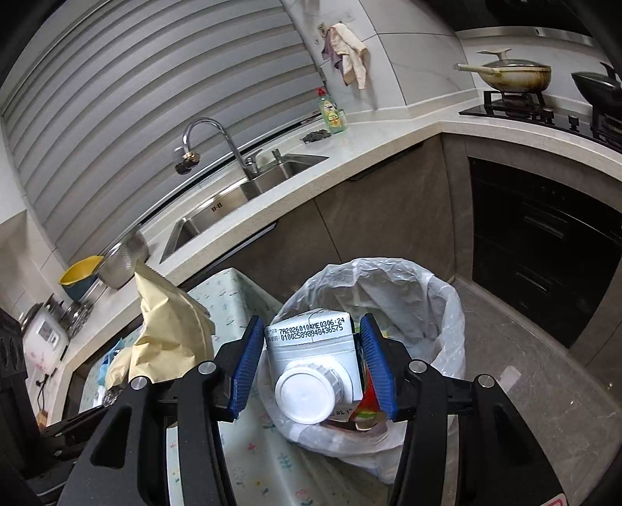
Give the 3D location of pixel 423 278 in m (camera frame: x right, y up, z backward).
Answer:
(0.137, -0.021, -0.276)

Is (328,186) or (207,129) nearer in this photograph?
(328,186)

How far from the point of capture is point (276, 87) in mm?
918

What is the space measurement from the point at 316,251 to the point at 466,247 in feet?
2.210

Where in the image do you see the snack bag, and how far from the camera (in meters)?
(167, 335), 0.141 meters

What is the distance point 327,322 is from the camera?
107 millimetres

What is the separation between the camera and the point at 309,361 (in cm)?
10.3

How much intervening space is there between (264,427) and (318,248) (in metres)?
0.494

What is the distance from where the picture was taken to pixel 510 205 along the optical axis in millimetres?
551

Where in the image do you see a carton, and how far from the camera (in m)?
[315, 358], 0.104 m

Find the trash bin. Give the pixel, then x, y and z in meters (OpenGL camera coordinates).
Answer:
[439,308], at (0.154, -0.056, -0.259)

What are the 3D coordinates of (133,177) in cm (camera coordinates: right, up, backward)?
(-82.0, 38.4, -82.7)

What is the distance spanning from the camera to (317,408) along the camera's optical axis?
84mm

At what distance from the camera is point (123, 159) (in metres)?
0.766

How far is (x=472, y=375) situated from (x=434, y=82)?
1174mm

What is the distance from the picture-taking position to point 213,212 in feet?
3.105

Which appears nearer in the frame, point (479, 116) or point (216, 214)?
point (479, 116)

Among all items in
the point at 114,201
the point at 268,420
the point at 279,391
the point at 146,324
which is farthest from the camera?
the point at 114,201

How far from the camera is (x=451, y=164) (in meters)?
0.692

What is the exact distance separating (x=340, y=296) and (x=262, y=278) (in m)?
0.305
